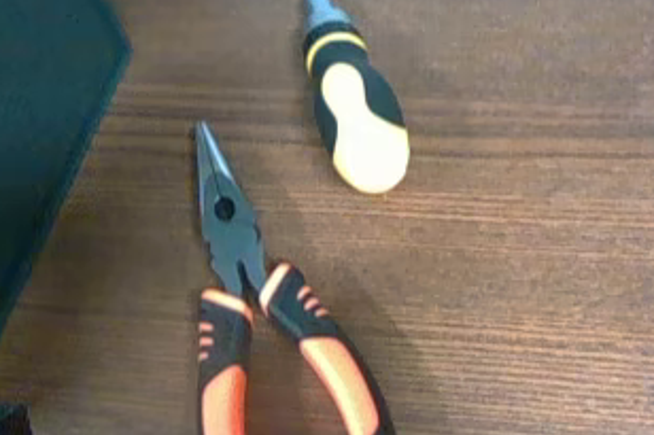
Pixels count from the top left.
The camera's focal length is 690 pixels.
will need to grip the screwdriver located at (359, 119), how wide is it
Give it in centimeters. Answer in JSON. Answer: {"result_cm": 2.6}
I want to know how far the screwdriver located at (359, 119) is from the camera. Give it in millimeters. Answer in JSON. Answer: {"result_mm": 234}
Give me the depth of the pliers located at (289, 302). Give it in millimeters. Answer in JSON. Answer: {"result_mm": 213}
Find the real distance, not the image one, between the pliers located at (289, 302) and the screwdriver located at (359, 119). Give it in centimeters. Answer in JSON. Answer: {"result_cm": 6.6}
